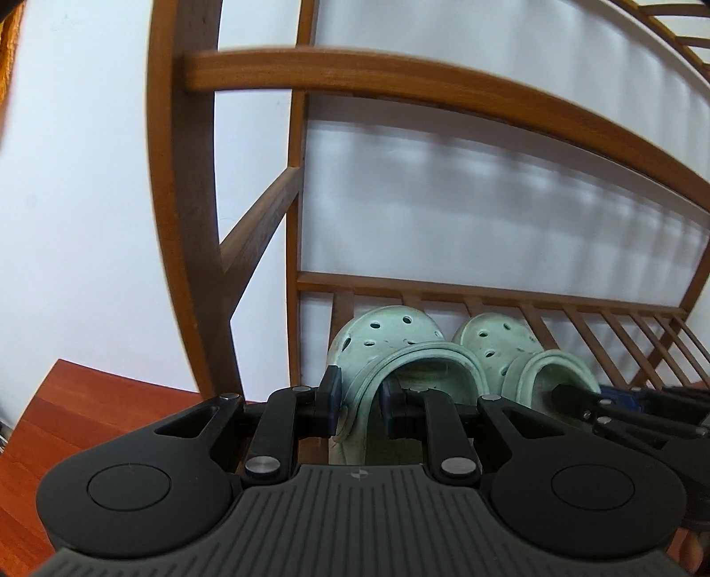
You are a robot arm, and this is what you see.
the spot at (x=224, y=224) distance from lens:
13.9 inches
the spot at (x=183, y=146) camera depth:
3.1 inches
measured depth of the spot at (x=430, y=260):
14.6 inches
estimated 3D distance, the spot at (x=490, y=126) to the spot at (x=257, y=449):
13.3 inches
